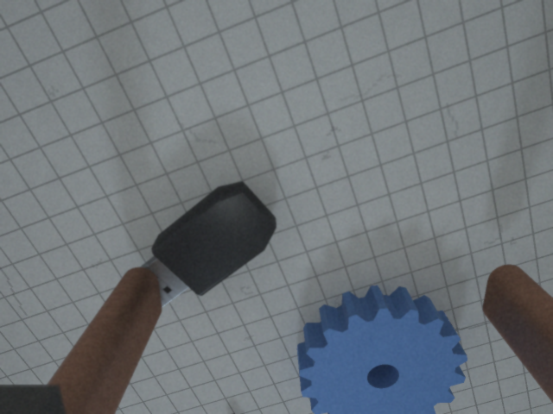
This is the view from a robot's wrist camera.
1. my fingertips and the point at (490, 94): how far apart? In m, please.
0.06
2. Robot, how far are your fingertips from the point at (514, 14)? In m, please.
0.08
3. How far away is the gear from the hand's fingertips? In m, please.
0.02
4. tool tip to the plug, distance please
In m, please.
0.03
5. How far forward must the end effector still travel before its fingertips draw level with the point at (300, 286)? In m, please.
0.01
